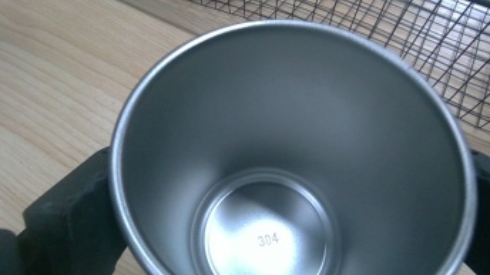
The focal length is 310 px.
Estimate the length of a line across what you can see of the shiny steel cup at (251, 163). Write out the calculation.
True size ~ 7.9 cm
Edge pixels: (110, 163), (472, 163)
Apparent size = 472 - 110 = 362 px
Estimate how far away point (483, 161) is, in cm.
7.6
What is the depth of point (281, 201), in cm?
12.0
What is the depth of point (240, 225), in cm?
11.3
